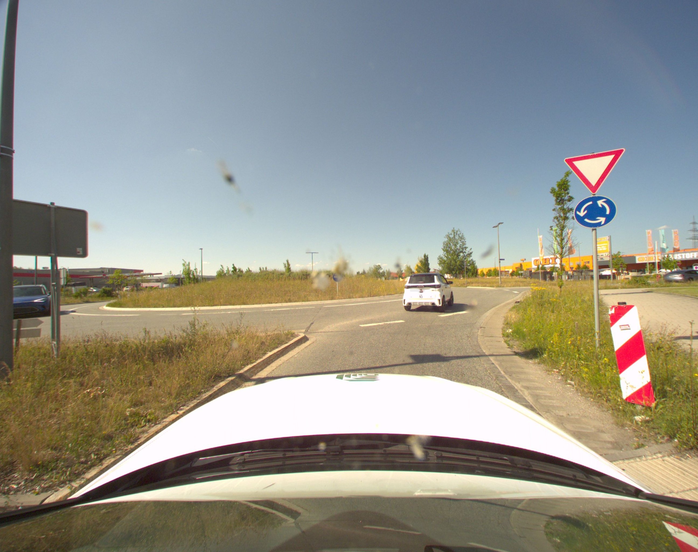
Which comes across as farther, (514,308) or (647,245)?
(647,245)

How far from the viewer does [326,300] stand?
14.6 meters

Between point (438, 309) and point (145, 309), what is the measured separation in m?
14.6

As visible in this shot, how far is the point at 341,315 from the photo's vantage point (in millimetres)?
9596

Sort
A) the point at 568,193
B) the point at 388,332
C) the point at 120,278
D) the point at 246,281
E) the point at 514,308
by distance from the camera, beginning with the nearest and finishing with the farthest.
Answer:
the point at 568,193, the point at 388,332, the point at 514,308, the point at 246,281, the point at 120,278

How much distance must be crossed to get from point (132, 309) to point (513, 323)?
57.7 ft

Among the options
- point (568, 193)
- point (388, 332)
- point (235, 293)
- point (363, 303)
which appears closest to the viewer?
point (568, 193)

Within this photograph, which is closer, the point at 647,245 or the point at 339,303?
the point at 339,303

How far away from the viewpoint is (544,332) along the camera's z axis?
5630mm

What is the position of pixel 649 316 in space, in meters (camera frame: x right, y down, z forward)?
(8.41, 1.16, 7.42)

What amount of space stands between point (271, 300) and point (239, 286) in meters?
4.01

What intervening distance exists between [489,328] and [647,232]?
228ft

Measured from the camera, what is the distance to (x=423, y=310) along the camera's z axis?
1007cm

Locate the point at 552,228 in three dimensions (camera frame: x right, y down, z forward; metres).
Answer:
(3.84, -0.89, 5.06)

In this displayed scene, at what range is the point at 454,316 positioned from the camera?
8.73 meters

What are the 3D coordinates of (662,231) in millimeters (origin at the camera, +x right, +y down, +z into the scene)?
(59817, -8271, 50644)

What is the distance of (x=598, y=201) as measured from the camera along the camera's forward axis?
187 inches

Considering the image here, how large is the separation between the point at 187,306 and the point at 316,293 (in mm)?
7162

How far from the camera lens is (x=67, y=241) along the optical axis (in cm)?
481

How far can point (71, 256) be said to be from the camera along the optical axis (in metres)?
4.81

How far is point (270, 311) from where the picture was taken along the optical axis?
11.2 meters

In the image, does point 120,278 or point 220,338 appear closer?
point 220,338

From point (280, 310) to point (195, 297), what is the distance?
795cm
